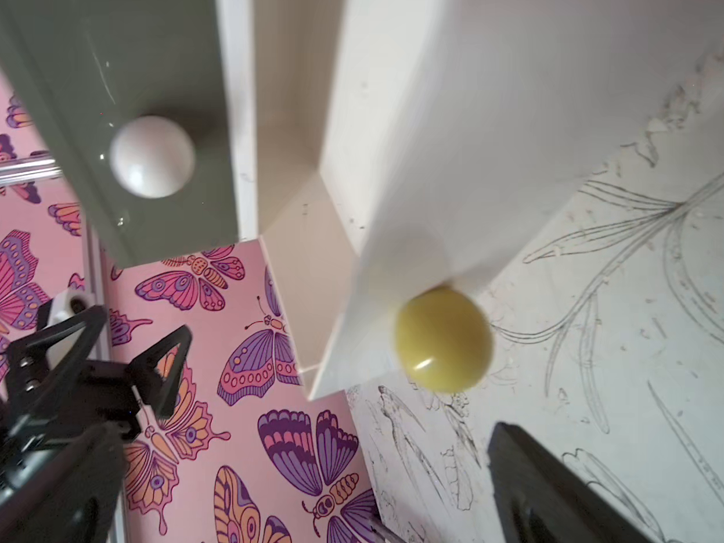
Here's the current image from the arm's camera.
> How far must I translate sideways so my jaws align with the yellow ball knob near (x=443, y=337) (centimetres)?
3.7 centimetres right
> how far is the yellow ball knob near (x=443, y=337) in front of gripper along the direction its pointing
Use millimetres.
20 millimetres
